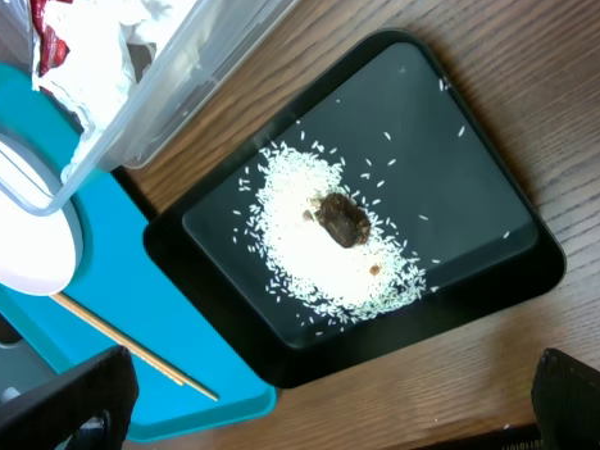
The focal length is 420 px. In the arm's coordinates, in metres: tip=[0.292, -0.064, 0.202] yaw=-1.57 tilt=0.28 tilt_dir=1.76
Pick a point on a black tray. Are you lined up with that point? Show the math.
Black tray: at (380, 95)
Spot straight below the gripper: (421, 130)
Error right in the image ≈ -0.029 m
Error up in the image ≈ 0.021 m
Image right, in the arm's axes = (cos(yaw), sin(yaw)) = (cos(-1.57), sin(-1.57)) = (0.001, -1.000)
Image up, in the arm's axes = (-sin(yaw), cos(yaw)) = (1.000, 0.001)
Move = error right * image right + error up * image up = -0.029 * (0.001, -1.000) + 0.021 * (1.000, 0.001) = (0.021, 0.029) m
Goal = tip + move = (0.292, -0.064) + (0.021, 0.029) = (0.313, -0.035) m
Distance to move = sqrt(0.021^2 + 0.029^2) = 0.036 m
Lined up (within 0.02 m)? 0.036 >= 0.02, so no
